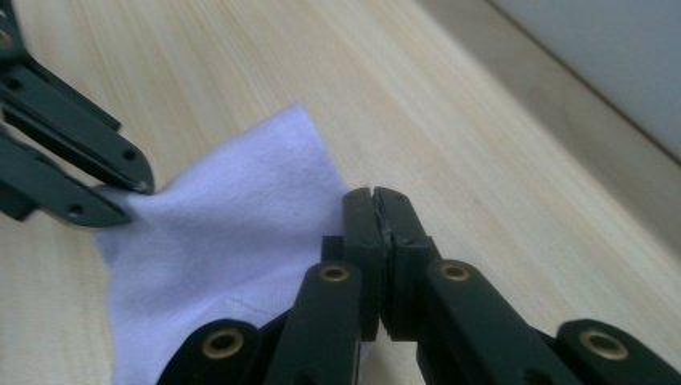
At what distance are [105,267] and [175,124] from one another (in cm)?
6.5

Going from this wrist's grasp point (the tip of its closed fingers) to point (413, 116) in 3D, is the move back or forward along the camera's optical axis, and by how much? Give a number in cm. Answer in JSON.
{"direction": "forward", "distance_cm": 3.9}

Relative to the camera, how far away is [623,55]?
129 millimetres

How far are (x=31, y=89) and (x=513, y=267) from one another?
0.150 meters

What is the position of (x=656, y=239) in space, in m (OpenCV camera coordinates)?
(0.114, 0.017, 0.124)

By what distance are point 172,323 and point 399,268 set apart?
0.226 ft

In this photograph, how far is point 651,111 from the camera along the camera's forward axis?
131mm

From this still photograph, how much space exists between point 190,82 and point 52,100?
86mm

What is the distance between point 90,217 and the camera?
84mm

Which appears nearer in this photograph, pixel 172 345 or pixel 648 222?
pixel 172 345

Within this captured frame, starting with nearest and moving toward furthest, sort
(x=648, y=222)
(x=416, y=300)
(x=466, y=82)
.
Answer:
(x=416, y=300)
(x=648, y=222)
(x=466, y=82)

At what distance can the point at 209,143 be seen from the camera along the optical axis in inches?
5.90

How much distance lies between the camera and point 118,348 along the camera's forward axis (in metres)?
0.103

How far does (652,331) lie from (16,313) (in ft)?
0.708

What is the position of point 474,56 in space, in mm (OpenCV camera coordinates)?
(64, -65, 164)

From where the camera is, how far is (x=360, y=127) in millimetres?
150

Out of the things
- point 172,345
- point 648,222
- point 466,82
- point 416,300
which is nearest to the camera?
point 416,300

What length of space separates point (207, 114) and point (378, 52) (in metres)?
0.085

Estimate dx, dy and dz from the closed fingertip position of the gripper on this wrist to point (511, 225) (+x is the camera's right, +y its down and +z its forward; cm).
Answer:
(5.5, 0.4, 1.7)

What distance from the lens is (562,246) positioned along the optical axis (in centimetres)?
12.5

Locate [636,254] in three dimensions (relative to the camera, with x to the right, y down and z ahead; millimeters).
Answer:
(106, 22, 123)

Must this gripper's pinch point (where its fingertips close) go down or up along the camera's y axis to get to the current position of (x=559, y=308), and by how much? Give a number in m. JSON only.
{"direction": "down", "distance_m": 0.031}

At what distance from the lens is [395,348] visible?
0.106 meters

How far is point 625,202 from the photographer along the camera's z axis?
131mm

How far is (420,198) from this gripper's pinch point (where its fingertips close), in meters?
0.033

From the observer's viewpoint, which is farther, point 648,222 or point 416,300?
point 648,222
